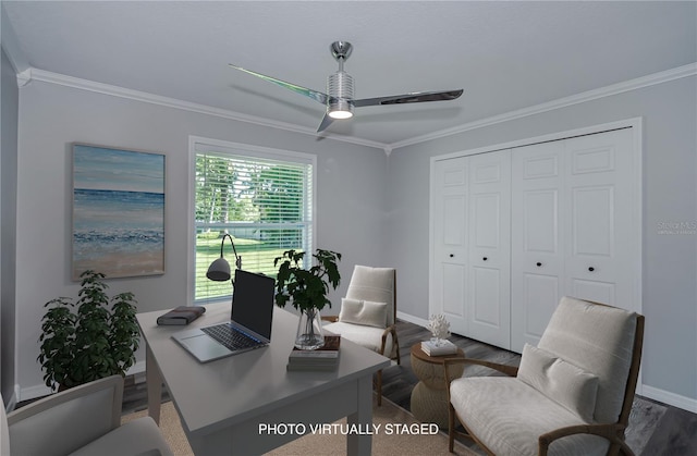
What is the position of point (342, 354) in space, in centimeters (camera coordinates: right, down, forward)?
(-3, 57, 154)

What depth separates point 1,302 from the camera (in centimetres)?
224

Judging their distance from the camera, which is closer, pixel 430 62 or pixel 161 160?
pixel 430 62

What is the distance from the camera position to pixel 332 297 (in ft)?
14.9

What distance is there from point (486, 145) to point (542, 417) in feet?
10.0

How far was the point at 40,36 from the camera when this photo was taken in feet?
7.23

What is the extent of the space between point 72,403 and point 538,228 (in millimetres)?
3848

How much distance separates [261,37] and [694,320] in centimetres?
378

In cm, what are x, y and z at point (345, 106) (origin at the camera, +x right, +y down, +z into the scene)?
(-2, -69, 191)

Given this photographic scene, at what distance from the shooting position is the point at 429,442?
219cm

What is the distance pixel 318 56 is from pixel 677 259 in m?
3.19

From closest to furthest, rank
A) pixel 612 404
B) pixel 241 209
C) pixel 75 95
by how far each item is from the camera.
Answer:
pixel 612 404, pixel 75 95, pixel 241 209

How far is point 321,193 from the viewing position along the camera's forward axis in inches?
174

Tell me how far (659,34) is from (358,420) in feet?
9.53

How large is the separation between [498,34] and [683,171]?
6.23 ft

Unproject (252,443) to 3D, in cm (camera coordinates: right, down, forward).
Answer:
(-32, 72, 113)

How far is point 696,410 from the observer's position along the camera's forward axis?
256 centimetres

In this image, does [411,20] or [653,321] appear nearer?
[411,20]

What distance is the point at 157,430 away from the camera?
154 cm

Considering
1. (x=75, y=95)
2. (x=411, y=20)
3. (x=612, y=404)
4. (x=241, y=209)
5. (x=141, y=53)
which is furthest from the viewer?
(x=241, y=209)

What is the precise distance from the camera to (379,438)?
88.0 inches

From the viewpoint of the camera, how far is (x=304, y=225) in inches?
171

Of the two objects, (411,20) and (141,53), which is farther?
(141,53)
